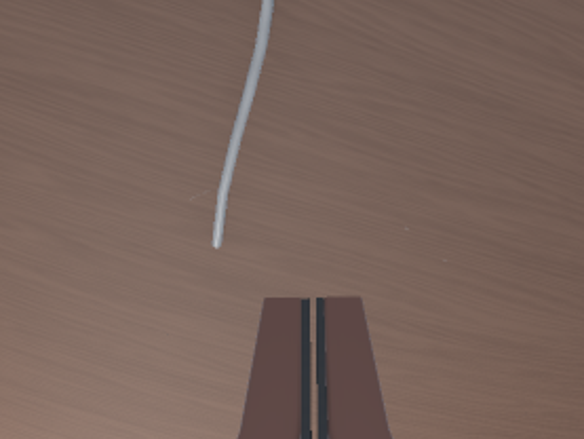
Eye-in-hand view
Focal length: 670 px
Question: In this picture, how far from the camera is the spot at pixel column 454, row 258? In cm, please.
Answer: 43.7 centimeters.

Question: Can you tell me whether the spot at pixel column 41, row 207 or the spot at pixel column 186, row 345 is closer to the camera?
Answer: The spot at pixel column 41, row 207.

Question: Determine whether the spot at pixel column 336, row 30 is positioned farther from the camera than the spot at pixel column 180, row 285. (yes/no)
Answer: No.

Question: Say whether the spot at pixel column 148, row 418 is located less than 100 centimeters from the camera that shot this. (yes/no)
Answer: Yes.

